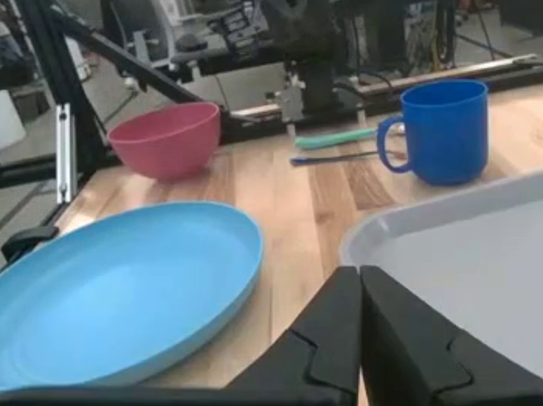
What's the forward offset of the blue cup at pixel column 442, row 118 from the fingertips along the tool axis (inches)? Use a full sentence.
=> Along where the gripper points, the separation between its tips and the blue cup at pixel column 442, row 118 is 14.9 in.
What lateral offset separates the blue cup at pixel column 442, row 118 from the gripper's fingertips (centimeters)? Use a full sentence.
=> To line the gripper up with the blue cup at pixel column 442, row 118, it needs to move 11.6 cm right.
